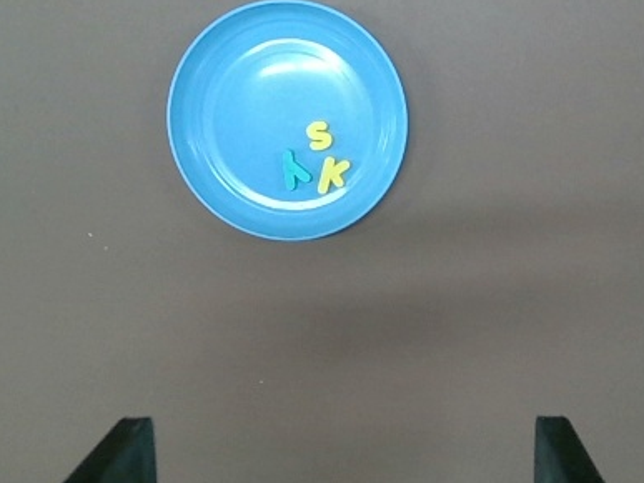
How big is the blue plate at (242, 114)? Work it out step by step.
Physical size ≈ 19.9 cm
Edge pixels: (167, 119), (408, 119)
Size in the image = 408 - 167 = 241 px
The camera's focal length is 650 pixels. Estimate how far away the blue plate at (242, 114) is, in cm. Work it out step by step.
Distance from the camera = focal length * physical size / size in the image = 650 * 19.9 / 241 = 53.7 cm
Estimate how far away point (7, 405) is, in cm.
59.6
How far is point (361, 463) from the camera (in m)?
0.60
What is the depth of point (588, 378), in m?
0.58
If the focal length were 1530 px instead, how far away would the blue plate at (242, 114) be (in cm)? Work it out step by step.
Distance from the camera = focal length * physical size / size in the image = 1530 * 19.9 / 241 = 126.3 cm
